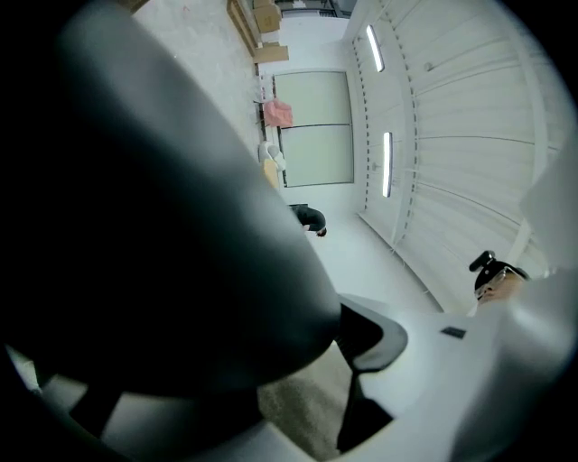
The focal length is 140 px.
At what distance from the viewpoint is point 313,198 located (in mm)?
4085

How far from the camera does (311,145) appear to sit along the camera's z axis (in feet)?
11.586

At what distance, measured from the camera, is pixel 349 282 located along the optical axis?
6.271ft

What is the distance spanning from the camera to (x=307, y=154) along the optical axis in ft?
11.986

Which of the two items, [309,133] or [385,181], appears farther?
[309,133]

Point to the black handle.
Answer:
(180, 225)

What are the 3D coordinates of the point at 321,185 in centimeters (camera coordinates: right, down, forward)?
(87.7, -134.6, 390.9)

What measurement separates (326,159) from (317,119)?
3.873 ft

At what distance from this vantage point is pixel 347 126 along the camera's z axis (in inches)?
126.25

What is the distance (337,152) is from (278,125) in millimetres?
1810

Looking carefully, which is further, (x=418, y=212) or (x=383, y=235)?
(x=383, y=235)

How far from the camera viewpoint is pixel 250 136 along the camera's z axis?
2408mm

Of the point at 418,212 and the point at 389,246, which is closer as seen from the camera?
the point at 418,212

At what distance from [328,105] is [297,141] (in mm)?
1398

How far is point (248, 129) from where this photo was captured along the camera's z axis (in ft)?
7.520

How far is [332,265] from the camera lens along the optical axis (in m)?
2.302

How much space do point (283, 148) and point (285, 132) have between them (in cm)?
47.8

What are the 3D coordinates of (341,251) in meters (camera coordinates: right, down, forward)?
(1.009, 0.420, 2.637)
